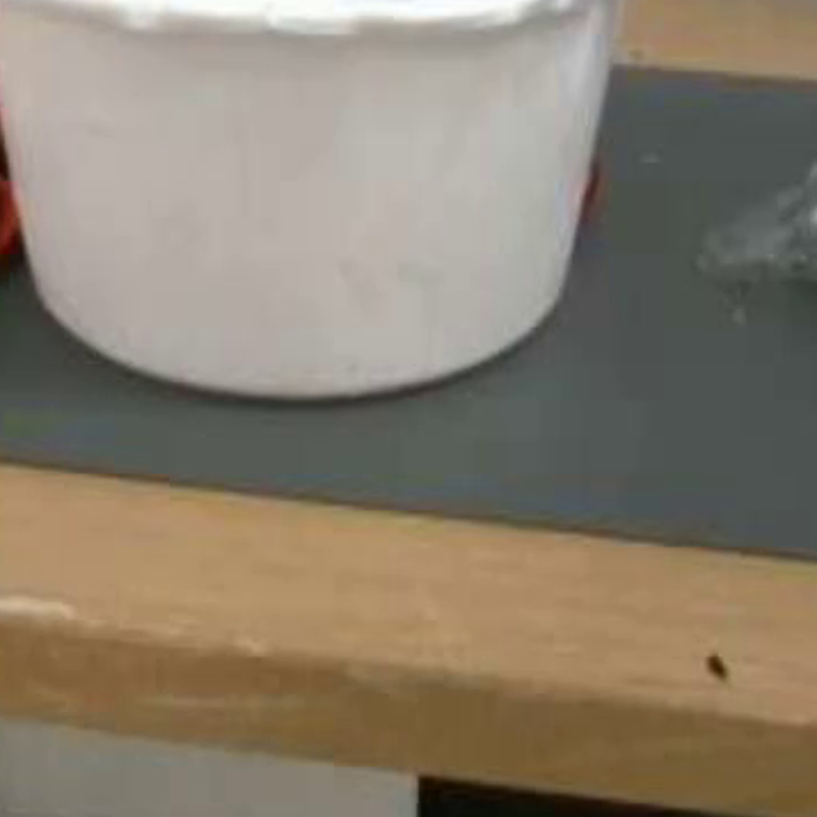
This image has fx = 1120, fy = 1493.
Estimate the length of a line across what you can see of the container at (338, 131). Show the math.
Physical size: about 17.0 cm
Edges: (5, 131), (593, 131)
Size in the image = 593 - 5 = 588 px
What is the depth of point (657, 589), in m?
0.26
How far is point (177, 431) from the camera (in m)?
0.31
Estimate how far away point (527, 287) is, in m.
0.34
